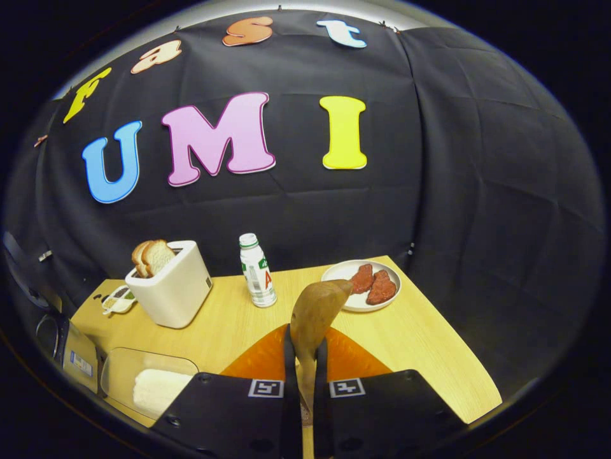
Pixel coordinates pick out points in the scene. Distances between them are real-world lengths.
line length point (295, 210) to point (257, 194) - 14.3 cm
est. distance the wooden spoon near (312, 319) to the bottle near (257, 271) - 35.3 cm
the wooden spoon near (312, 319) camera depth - 10.0 cm
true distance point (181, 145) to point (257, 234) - 44.4 cm
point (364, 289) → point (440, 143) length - 71.2 cm
